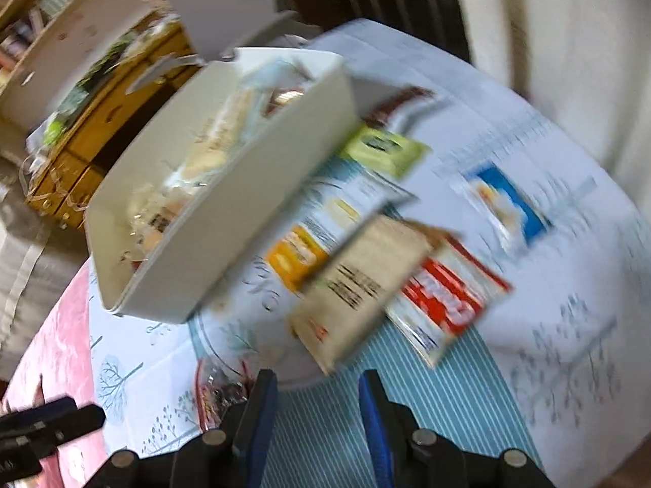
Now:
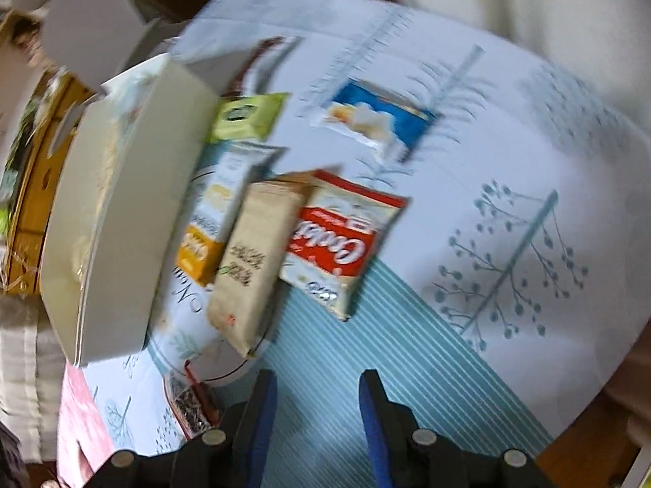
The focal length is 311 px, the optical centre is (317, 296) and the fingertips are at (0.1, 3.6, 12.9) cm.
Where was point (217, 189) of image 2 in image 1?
[341, 205]
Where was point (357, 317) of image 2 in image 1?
[441, 369]
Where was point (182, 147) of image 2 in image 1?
[314, 150]
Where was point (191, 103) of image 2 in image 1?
[339, 112]
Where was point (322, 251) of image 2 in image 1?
[435, 303]
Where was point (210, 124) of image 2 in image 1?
[345, 140]
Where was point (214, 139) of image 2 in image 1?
[345, 155]
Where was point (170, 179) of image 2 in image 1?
[292, 175]
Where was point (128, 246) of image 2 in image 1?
[225, 218]
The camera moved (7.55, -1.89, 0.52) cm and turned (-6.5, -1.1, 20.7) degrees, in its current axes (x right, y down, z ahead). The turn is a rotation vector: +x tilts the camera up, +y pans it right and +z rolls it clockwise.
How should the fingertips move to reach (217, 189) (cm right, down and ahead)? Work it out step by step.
Same point in image 1: (341, 205)
Lens distortion: too large to triangulate
Depth by eye ≈ 23.9 cm
Right of the camera ≈ -8.3 cm
Down from the camera ≈ -8.9 cm
Offset = (right, down, depth) − fingertips = (-8.3, -8.9, 23.9) − (0.1, 3.6, 12.9) = (-8.4, -12.5, 11.0) cm
Is that point where the fingertips would close? no
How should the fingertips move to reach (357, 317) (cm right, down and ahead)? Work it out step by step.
Same point in image 1: (441, 369)
Lens distortion: too large to triangulate
Depth by eye ≈ 20.3 cm
Right of the camera = (x − centre x) × depth ÷ focal length = (357 − 317) × 20.3 ÷ 311 = 2.6 cm
Down from the camera = (y − centre y) × depth ÷ focal length = (317 − 296) × 20.3 ÷ 311 = 1.4 cm
Offset = (right, down, depth) − fingertips = (2.6, 1.4, 20.3) − (0.1, 3.6, 12.9) = (2.5, -2.2, 7.4) cm
Is that point where the fingertips would close? no
